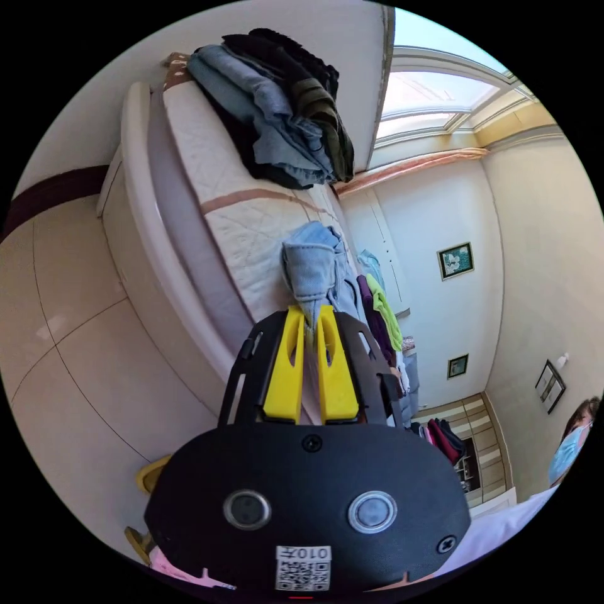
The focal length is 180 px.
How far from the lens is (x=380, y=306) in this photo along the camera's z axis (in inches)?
31.79

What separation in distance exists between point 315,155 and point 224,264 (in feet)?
0.844

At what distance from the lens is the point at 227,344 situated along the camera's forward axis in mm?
239

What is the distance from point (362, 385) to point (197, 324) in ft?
0.772

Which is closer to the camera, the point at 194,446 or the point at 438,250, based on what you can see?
the point at 194,446

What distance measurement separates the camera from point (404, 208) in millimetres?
2249

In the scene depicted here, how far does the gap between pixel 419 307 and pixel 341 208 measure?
2.223 m

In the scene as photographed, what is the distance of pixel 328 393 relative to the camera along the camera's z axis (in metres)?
0.069

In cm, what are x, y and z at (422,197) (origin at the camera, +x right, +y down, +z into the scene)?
(187.6, -176.3, 206.5)

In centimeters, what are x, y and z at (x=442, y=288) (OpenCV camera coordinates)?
(249.5, -36.1, 257.0)

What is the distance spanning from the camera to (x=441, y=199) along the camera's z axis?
1957 mm

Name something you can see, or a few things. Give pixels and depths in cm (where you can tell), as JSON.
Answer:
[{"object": "quilted mattress", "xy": [245, 221], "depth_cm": 20.4}, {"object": "lime-green garment", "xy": [385, 309], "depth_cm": 84.0}, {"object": "mask", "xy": [570, 441]}, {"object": "blue jeans", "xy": [313, 267]}, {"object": "window", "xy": [434, 94]}]

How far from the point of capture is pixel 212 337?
0.233 m

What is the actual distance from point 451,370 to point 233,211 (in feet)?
16.193

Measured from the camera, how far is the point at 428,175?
185.6 centimetres

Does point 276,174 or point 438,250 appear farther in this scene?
point 438,250

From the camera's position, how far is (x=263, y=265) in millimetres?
223

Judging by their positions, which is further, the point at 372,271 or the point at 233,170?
the point at 372,271
